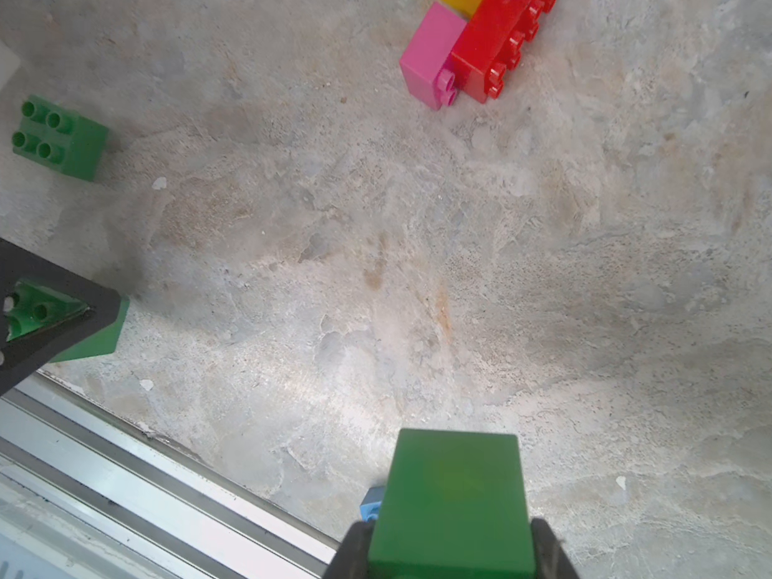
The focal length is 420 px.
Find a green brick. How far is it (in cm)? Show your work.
Location: (453, 549)
Endpoints: (372, 539), (531, 539)
Size in the image = 531 - 372 = 159 px
Actual size ≈ 3.0 cm
Depth = focal length * actual size / size in the image = 420 * 3.0 / 159 = 7.9 cm
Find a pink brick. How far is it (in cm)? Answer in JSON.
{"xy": [428, 77], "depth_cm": 20.2}
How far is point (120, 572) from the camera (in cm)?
25.0
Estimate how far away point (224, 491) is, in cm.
24.9
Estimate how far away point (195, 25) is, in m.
0.244
